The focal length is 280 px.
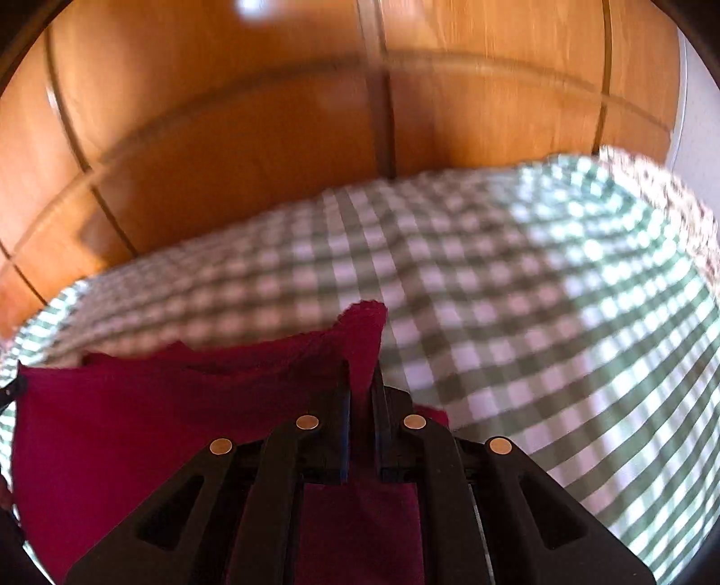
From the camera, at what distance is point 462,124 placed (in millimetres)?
267

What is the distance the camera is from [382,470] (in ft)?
0.202

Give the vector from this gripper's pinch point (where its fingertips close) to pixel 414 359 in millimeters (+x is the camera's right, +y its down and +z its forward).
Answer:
(28, -2, 20)

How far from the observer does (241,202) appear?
0.302 metres

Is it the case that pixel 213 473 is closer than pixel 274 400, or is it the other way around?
pixel 213 473

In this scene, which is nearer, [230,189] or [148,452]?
[148,452]

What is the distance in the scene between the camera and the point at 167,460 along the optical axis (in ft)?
0.363

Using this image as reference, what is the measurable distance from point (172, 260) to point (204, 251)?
54 mm

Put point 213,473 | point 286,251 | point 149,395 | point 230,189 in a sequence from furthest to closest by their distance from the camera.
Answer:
1. point 230,189
2. point 286,251
3. point 149,395
4. point 213,473

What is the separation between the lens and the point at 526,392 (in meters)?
0.127

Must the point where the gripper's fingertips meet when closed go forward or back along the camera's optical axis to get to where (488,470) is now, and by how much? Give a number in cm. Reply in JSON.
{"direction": "back", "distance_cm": 7.2}

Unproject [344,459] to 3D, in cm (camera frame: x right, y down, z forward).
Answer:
(-0.4, 4.2, 6.4)

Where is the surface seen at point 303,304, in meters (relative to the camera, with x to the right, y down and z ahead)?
(-0.037, 0.004, 0.180)

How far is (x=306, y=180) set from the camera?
29.9cm

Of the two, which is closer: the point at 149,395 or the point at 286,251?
the point at 149,395

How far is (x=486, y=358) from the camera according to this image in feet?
0.463

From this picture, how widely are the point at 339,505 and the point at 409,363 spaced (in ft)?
0.275

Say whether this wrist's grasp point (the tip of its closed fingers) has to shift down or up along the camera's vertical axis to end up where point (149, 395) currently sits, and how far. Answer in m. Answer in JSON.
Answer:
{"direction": "down", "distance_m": 0.029}

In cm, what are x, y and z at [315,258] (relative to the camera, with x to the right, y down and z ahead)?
(-3.4, -3.0, 20.5)

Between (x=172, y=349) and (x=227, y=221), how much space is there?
207 mm

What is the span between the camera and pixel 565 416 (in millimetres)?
112

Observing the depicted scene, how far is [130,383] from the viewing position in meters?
0.144

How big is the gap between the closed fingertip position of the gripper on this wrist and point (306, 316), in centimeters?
6.3

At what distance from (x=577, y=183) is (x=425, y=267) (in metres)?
0.260

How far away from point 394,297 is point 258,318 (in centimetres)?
9.1

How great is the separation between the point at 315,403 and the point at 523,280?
0.164m

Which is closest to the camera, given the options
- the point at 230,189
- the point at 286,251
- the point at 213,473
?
the point at 213,473
